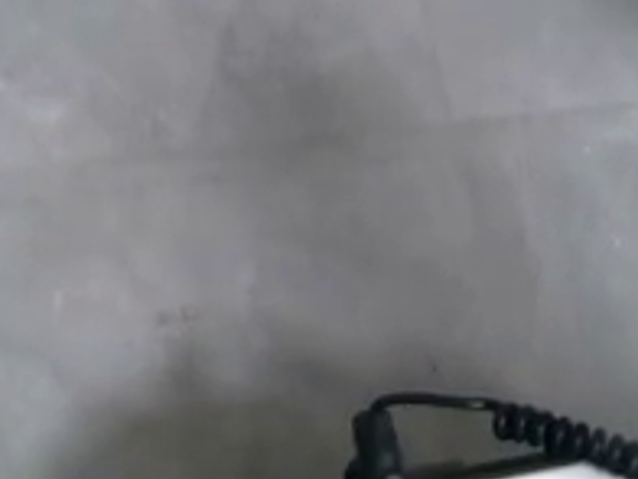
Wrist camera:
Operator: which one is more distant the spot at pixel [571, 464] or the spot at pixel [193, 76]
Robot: spot at pixel [193, 76]
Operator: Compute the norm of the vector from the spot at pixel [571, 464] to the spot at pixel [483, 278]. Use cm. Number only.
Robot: 30.7
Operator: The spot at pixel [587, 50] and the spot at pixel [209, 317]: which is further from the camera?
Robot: spot at pixel [587, 50]
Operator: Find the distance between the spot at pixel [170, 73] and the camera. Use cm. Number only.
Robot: 84.8
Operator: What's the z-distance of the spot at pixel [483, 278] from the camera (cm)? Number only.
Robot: 87.3
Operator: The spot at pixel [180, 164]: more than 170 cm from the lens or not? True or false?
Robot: False.
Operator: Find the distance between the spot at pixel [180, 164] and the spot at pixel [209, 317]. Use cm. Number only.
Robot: 12.3
